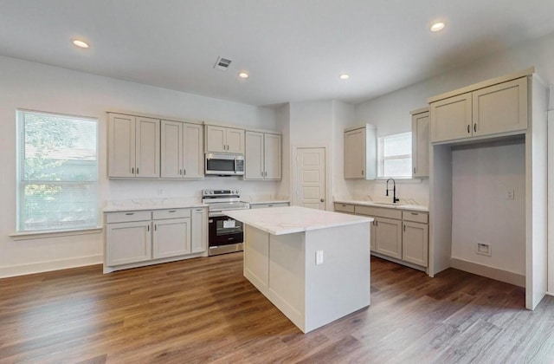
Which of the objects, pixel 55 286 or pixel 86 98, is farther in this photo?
pixel 86 98

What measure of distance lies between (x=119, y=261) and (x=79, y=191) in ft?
4.35

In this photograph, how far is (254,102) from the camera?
4992 mm

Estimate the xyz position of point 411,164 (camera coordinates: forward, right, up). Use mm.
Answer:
(4000, 2293, 302)

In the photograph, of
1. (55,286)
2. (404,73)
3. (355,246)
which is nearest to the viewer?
(355,246)

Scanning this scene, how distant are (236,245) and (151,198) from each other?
175cm

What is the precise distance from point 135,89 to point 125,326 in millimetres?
3643

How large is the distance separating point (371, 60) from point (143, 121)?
364 centimetres

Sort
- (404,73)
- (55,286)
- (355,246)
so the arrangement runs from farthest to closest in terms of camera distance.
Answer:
1. (404,73)
2. (55,286)
3. (355,246)

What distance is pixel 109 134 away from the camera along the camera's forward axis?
365 centimetres

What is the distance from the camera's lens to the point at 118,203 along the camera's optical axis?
12.7ft

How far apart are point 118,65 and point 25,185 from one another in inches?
85.1

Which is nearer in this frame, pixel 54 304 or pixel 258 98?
pixel 54 304

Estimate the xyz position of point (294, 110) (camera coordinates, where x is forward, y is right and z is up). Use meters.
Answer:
(4.95, 0.37, 1.51)

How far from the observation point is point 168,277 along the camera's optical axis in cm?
319

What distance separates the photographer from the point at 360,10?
7.52ft

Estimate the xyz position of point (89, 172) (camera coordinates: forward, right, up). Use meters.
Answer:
(3.75, -2.99, 0.16)

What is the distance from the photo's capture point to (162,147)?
13.2 feet

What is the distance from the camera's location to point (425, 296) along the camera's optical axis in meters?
2.62

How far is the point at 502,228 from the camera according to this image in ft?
9.99

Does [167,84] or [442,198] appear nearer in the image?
[442,198]

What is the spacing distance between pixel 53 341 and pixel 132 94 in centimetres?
356

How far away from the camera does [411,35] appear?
105 inches
